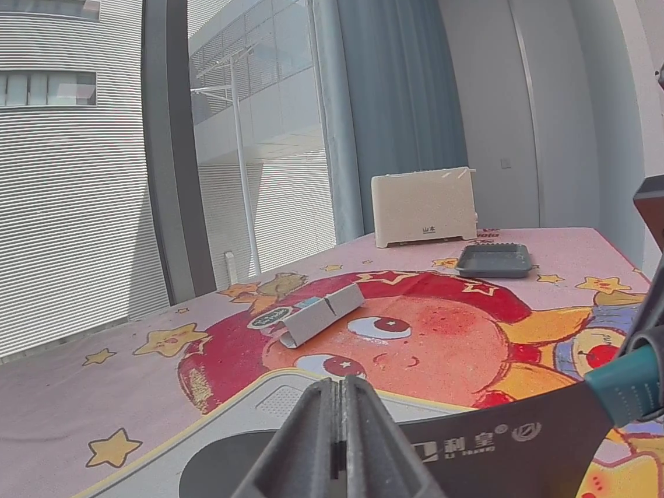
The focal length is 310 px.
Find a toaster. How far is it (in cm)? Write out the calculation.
Pixel: (428, 204)
Opposite edges: (372, 211), (473, 202)
Apparent size = sqrt((473 - 372)^2 + (211 - 202)^2) = 101 px
Actual size: about 22.1 cm
Depth = focal length * actual size / apparent size = 310 * 22.1 / 101 = 67.8 cm
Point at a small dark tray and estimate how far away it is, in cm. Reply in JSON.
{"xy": [482, 260], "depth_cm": 40.8}
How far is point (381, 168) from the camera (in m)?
1.12
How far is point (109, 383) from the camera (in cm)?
21.0
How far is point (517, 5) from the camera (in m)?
2.06
